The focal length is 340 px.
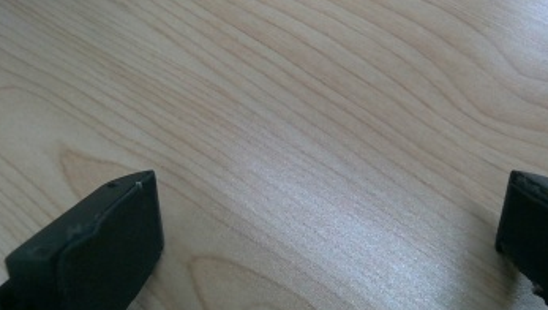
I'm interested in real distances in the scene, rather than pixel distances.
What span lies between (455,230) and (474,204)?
0.010 m

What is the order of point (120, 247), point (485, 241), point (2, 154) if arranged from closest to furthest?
1. point (120, 247)
2. point (485, 241)
3. point (2, 154)

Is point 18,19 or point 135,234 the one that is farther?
point 18,19

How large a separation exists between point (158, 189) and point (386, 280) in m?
0.071

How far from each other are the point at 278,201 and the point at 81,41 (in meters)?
0.102

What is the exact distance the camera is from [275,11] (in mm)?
139

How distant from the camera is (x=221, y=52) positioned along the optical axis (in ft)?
0.429

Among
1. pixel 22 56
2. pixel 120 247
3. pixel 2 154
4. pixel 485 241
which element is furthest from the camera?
pixel 22 56

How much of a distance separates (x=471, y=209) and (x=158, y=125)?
0.101m

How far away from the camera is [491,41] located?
125 millimetres

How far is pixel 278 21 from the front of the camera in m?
0.137

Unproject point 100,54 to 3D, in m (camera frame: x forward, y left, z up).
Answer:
(0.134, 0.065, 0.038)

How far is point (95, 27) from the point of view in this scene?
141mm

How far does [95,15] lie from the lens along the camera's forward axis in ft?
0.474

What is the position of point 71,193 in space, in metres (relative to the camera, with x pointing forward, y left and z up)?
(0.108, 0.061, -0.012)

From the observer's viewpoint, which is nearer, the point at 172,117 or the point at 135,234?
the point at 135,234

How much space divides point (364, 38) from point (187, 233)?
9.4 centimetres

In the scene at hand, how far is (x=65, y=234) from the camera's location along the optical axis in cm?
5.9

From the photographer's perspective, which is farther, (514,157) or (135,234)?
(514,157)

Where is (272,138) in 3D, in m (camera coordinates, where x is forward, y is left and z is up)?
(0.112, 0.000, 0.005)

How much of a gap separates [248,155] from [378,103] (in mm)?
47

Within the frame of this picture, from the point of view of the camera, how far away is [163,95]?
0.403 ft

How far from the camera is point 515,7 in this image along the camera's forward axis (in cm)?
13.3
